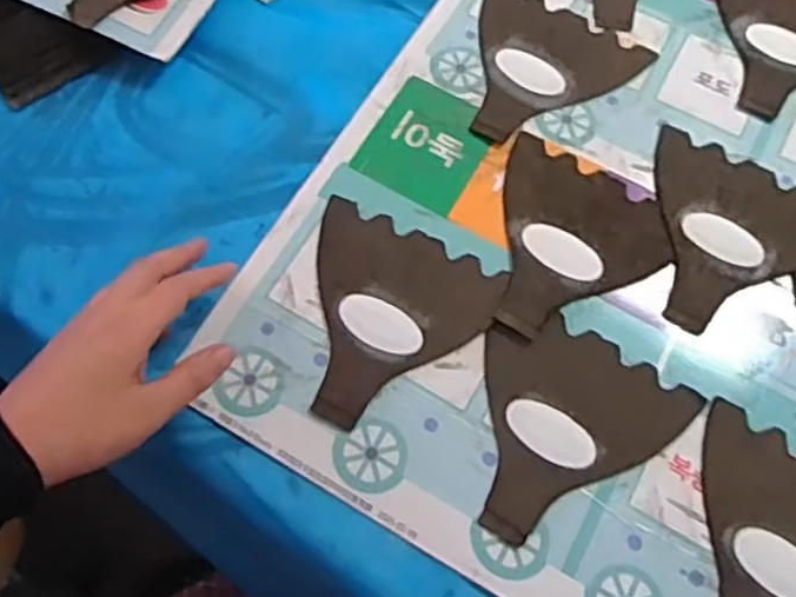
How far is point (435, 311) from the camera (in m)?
0.443
